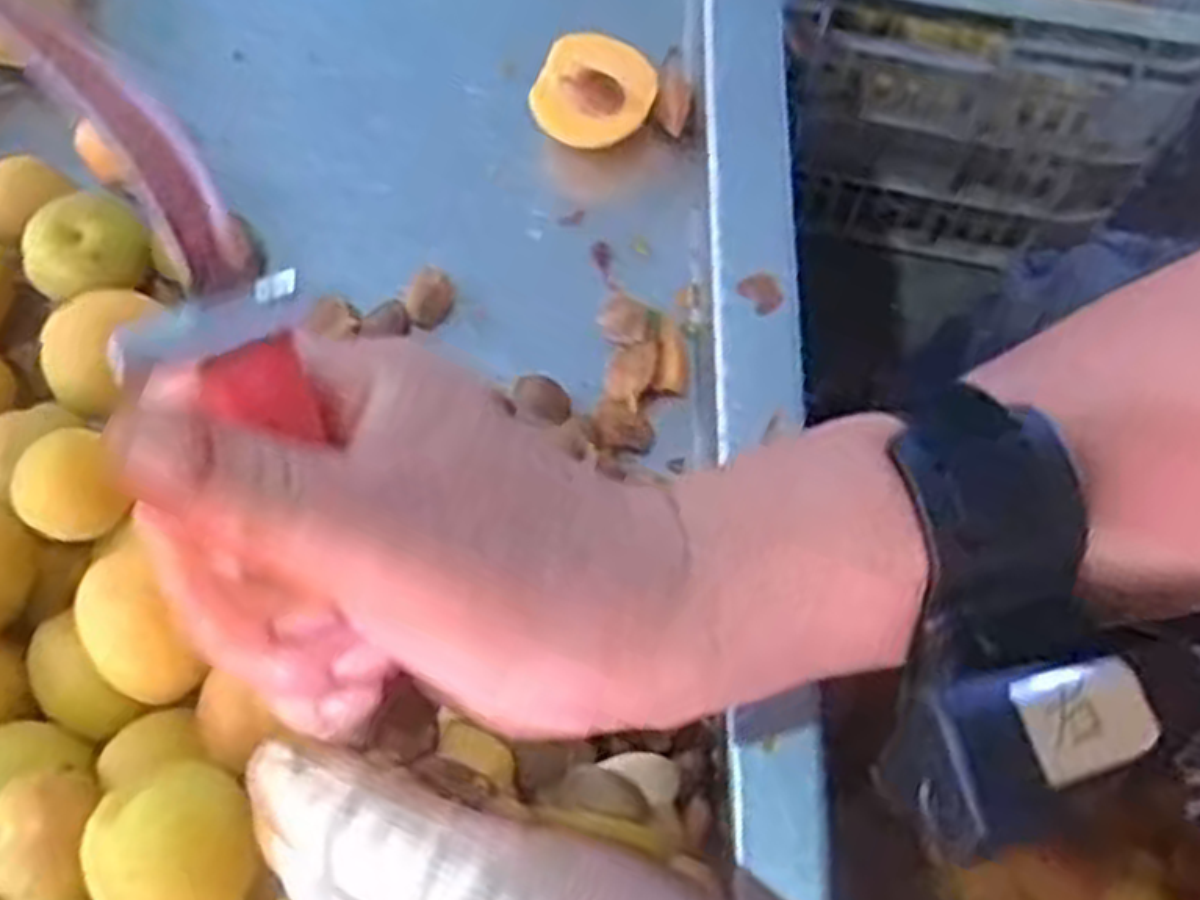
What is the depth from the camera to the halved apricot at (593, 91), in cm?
47.0
